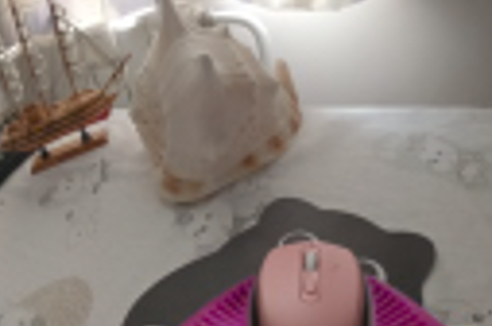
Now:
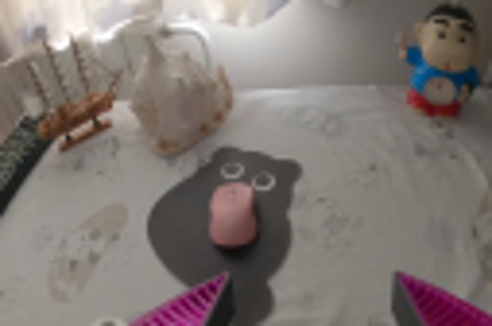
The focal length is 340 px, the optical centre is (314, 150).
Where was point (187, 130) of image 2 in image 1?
[217, 160]
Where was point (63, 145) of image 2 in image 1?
[38, 163]
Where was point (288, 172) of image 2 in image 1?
[412, 258]
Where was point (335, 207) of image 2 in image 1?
out of view
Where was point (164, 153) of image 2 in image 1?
[174, 198]
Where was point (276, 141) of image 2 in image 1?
[382, 193]
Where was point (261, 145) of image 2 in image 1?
[353, 199]
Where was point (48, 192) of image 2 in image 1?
[1, 231]
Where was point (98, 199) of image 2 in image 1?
[56, 264]
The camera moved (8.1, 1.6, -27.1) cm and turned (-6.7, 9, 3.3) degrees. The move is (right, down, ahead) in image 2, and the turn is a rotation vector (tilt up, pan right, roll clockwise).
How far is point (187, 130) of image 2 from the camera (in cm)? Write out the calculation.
Match in image 1: (217, 160)
Lens distortion: too large to triangulate
Depth by eye ≈ 56.4 cm
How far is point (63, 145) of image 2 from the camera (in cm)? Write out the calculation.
Match in image 1: (38, 163)
Lens distortion: too large to triangulate
Depth by eye ≈ 56.2 cm
